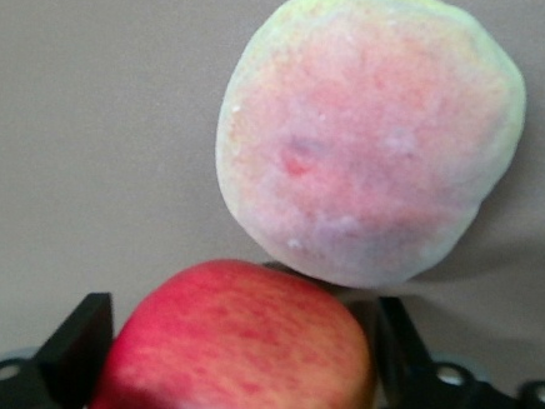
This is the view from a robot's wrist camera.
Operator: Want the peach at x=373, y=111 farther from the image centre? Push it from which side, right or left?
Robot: left
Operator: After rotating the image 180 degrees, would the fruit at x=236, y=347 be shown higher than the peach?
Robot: yes
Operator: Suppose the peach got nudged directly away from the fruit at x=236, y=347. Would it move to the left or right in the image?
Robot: right
